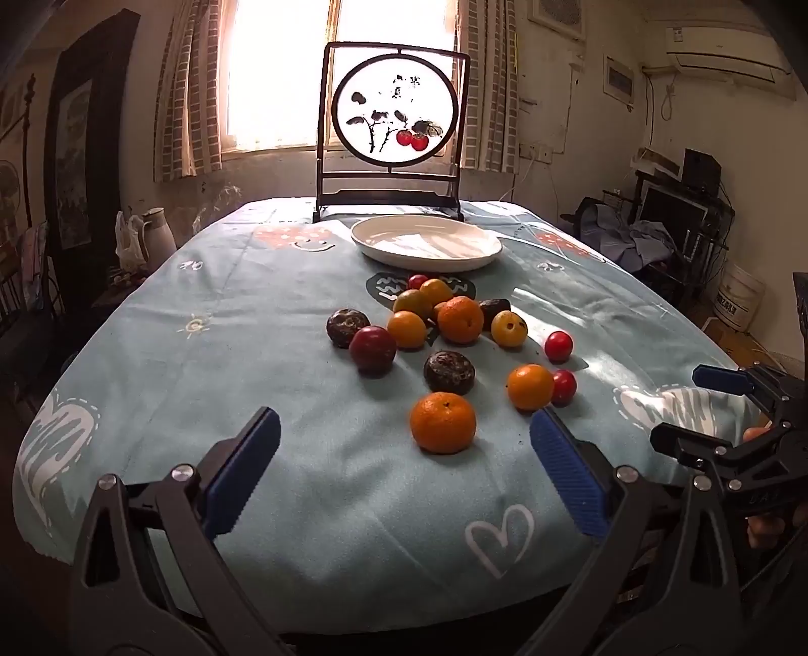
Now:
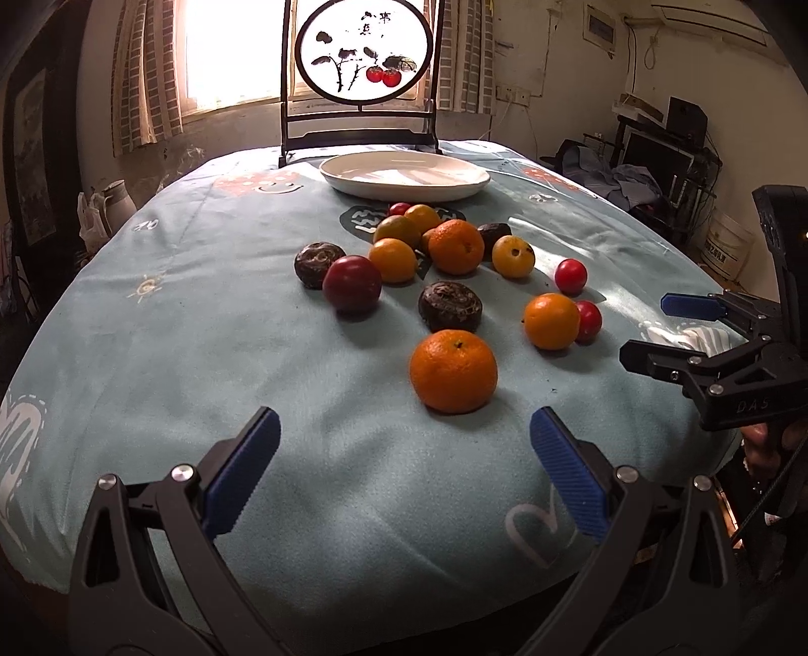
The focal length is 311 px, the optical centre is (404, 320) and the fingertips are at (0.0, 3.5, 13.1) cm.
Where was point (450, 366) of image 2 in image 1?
[438, 419]
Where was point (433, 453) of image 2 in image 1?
[419, 479]
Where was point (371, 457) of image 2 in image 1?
[375, 478]
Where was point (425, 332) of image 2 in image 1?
[427, 391]
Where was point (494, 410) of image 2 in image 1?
[470, 454]
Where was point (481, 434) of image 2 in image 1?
[456, 469]
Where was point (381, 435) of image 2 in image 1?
[384, 464]
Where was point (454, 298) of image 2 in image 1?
[451, 366]
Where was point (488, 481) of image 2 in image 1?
[456, 502]
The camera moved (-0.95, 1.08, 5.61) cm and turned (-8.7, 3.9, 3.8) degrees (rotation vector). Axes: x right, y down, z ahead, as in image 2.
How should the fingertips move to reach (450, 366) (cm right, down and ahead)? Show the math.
Same point in image 1: (438, 419)
Lens distortion: small
Corrected for the turn = (438, 419) rotated by (8.7, -3.9, -3.8) degrees = (421, 367)
Disparity in x = 421 - 450 = -29 px
Pixels from centre = 421 - 404 = 17 px
Depth = (focal length * move right - pixels from centre * move ahead) / disparity = (311 * (-0.95) - 17 * 5.61) / (-29) = (-295.45 - 95.37) / (-29) = -390.82 / (-29) = 13.5 cm
Right of the camera = (x - centre x) * depth / focal length = (450 - 404) * 13.5 / 311 = 2.0 cm
Down from the camera = (y - centre y) * depth / focal length = (366 - 320) * 13.5 / 311 = 2.0 cm
Offset = (right, down, depth) - fingertips = (2.0, 2.0, 13.5) - (0.0, 3.5, 13.1) = (2.0, -1.5, 0.4) cm
Between the fingers? maybe
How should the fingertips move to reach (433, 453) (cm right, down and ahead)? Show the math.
Same point in image 1: (419, 479)
Lens distortion: too large to triangulate
Depth by eye: about 12.3 cm
Right of the camera: about 1.2 cm
Down from the camera: about 5.7 cm
Offset = (right, down, depth) - fingertips = (1.2, 5.7, 12.3) - (0.0, 3.5, 13.1) = (1.2, 2.2, -0.8) cm
Between the fingers? no
